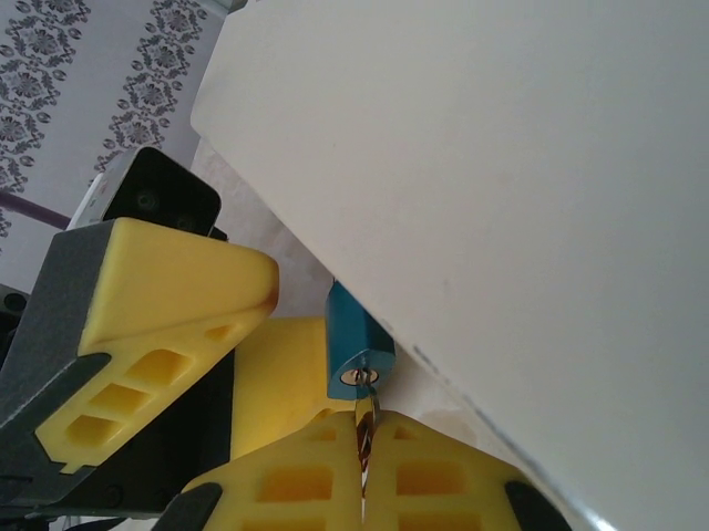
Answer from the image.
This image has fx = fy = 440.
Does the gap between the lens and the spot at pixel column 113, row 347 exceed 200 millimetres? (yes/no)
no
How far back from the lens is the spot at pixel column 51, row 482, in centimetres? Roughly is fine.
10
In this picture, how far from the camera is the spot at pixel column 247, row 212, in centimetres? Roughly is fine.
35
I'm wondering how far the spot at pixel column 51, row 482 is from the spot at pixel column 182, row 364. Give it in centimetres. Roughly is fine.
4
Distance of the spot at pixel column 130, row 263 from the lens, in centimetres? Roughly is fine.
9
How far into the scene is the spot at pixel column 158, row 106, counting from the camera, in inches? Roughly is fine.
25
